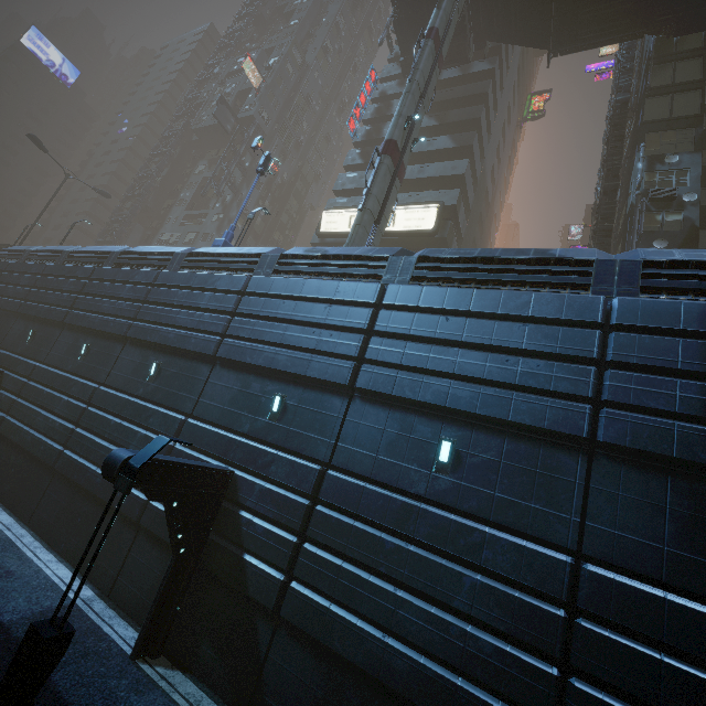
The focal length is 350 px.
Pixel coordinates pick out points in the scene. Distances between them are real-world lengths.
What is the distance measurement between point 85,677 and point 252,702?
381 centimetres

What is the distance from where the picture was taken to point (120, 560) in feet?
37.7

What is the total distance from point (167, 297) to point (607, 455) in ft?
55.4

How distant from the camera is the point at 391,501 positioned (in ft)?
28.5

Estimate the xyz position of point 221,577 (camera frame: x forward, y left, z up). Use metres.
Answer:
(9.70, 3.62, -6.17)

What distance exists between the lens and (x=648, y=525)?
6836 mm

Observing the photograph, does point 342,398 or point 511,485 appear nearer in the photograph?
point 511,485

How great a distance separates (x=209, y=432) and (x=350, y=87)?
2614 inches

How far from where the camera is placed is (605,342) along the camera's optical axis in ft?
28.1

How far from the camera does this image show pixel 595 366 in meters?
8.27

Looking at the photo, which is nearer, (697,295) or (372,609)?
(372,609)

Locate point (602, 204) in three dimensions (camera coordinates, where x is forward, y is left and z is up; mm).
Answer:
(22859, -16180, 9608)

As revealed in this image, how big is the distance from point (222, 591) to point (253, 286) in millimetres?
10132

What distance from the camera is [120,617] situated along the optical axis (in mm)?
10492

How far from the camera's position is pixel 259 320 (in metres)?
13.1

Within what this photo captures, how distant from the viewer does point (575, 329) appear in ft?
28.1

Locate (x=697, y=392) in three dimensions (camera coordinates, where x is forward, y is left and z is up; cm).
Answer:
(717, -700, -80)

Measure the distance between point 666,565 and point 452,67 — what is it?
40.4 m

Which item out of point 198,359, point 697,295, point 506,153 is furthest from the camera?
point 506,153

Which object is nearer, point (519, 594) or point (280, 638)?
point (519, 594)

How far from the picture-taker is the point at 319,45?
168 feet

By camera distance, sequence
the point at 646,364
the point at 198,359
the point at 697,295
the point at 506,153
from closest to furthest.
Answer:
1. the point at 646,364
2. the point at 697,295
3. the point at 198,359
4. the point at 506,153

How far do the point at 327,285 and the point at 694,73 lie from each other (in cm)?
2917
